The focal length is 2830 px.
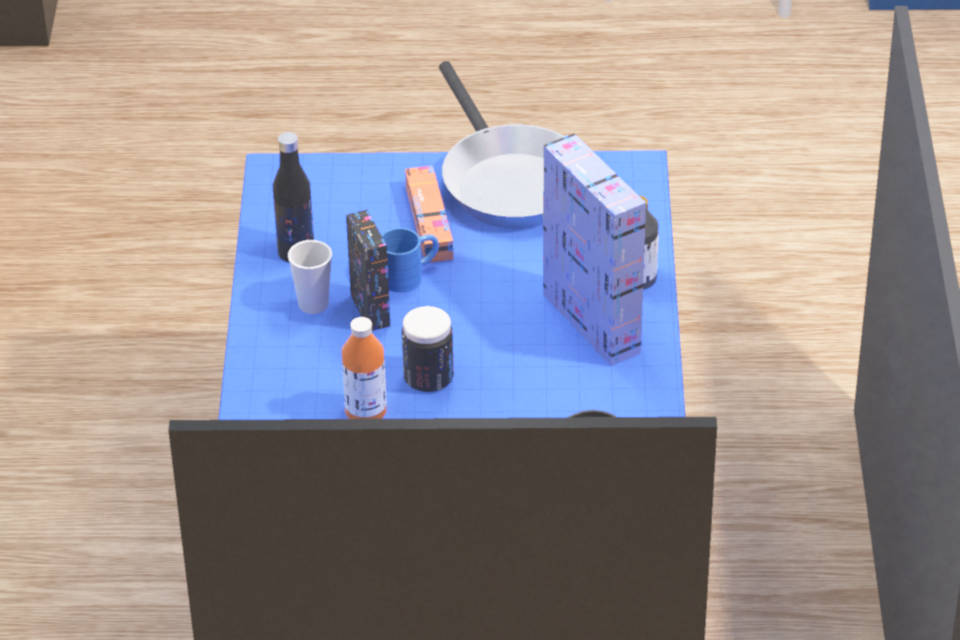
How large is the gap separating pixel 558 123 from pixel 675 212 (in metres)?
0.365

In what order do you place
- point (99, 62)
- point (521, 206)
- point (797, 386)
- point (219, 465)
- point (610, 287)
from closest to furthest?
point (219, 465) < point (610, 287) < point (521, 206) < point (797, 386) < point (99, 62)

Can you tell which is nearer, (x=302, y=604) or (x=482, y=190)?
(x=302, y=604)

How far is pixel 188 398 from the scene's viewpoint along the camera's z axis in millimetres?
5199

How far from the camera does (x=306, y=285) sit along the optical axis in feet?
14.419

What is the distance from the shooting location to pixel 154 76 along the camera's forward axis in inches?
233.56

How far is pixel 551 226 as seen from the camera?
14.263 ft

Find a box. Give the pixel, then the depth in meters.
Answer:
(429, 211), 4.561 meters

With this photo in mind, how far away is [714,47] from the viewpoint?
5981mm

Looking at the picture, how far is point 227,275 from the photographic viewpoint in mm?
5455

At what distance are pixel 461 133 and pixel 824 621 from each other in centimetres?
147.5

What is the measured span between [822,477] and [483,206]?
0.858 meters

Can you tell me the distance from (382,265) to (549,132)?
20.25 inches

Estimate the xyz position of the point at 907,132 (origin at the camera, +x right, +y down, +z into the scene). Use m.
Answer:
(0.666, -0.292, 4.418)

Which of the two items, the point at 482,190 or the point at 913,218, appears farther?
the point at 482,190

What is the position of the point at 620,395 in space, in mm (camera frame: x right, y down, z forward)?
(213, 114, 4294)

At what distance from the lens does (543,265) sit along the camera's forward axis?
4426 mm

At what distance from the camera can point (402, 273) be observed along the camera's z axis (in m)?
4.450
